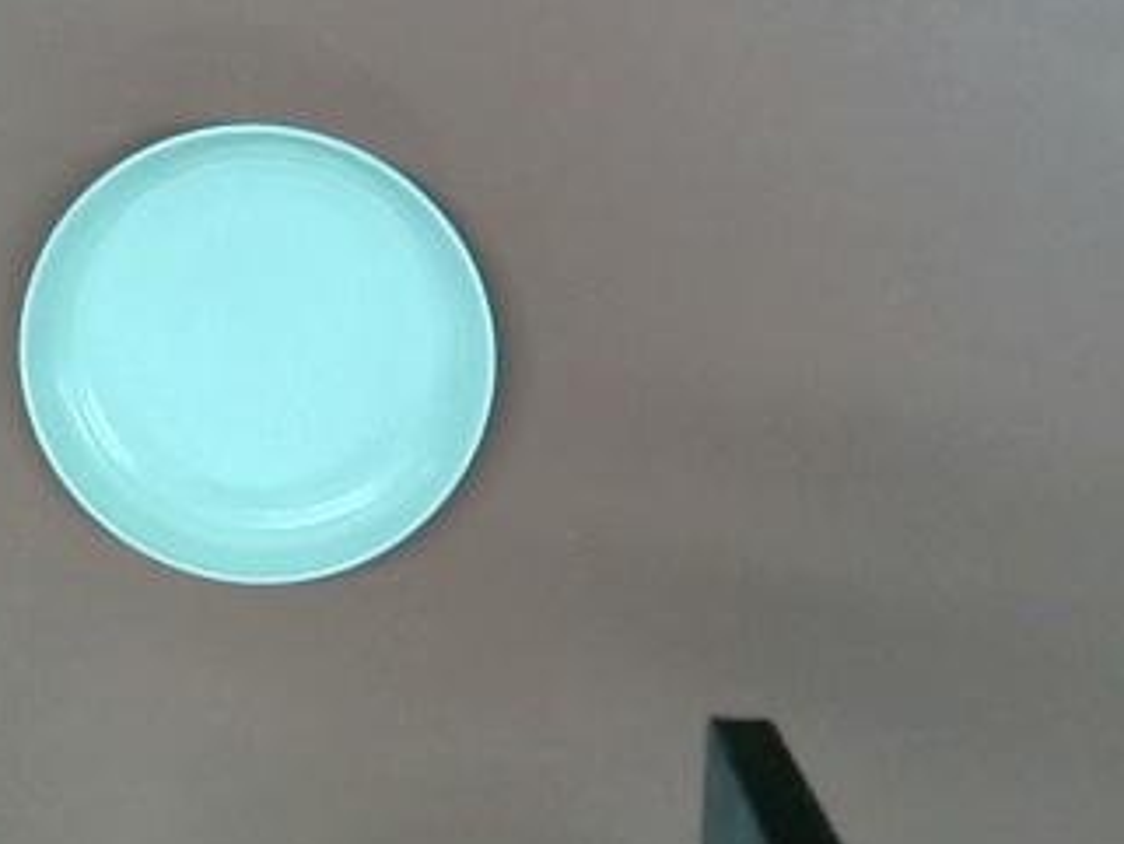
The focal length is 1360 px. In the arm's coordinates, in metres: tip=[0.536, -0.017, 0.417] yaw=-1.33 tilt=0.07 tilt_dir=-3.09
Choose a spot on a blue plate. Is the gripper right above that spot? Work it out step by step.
Blue plate: pixel (253, 334)
Spot straight below the gripper: (384, 221)
Error right in the image ≈ -0.057 m
Error up in the image ≈ -0.050 m
Image right, in the arm's axes = (cos(yaw), sin(yaw)) = (cos(-1.33), sin(-1.33)) = (0.238, -0.971)
Image up, in the arm's axes = (-sin(yaw), cos(yaw)) = (0.971, 0.238)
Move = error right × image right + error up × image up = -0.057 × (0.238, -0.971) + (-0.050) × (0.971, 0.238) = (-0.062, 0.043) m
Target = tip + move = (0.536, -0.017) + (-0.062, 0.043) = (0.474, 0.026) m
Distance to move = √((-0.062)² + 0.043²) = 0.075 m
Lined up (within 0.02 m)? 0.075 ≥ 0.02, so no
